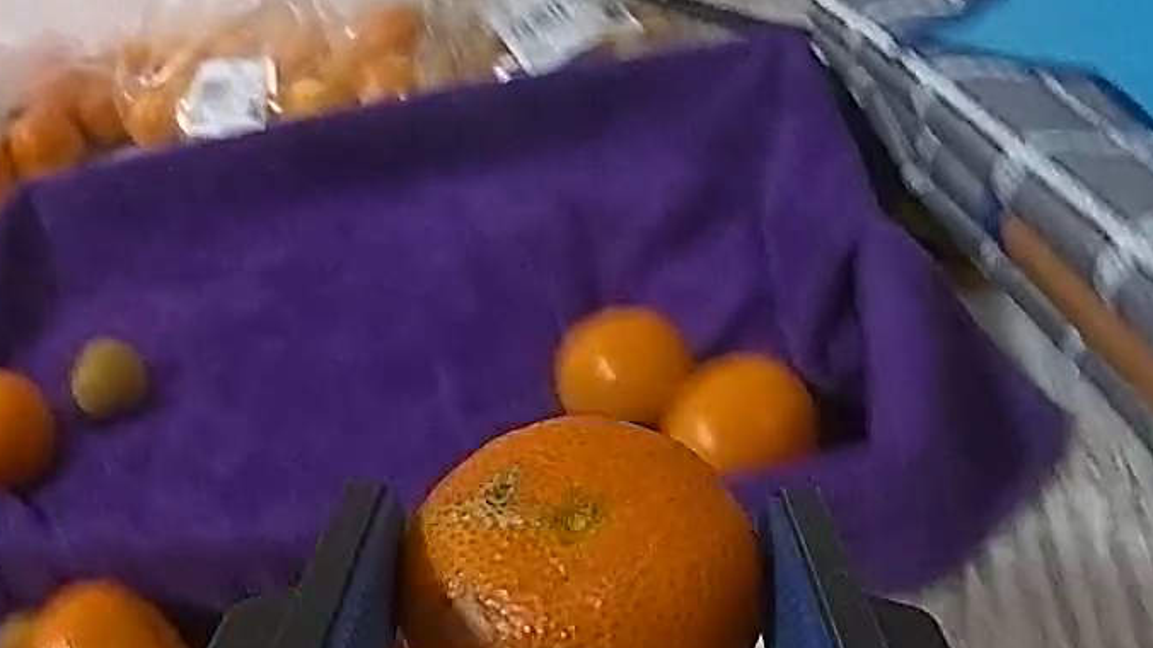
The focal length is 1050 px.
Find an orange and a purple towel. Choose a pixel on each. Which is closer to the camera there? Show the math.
Orange: pixel (575, 573), depth ≈ 10.2 cm
Purple towel: pixel (338, 295), depth ≈ 34.8 cm
Comparison: 10.2 < 34.8
Closer: orange
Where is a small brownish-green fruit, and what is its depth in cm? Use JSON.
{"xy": [111, 381], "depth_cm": 30.9}
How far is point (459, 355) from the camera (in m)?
0.307
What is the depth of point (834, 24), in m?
0.331
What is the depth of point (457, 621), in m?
0.103
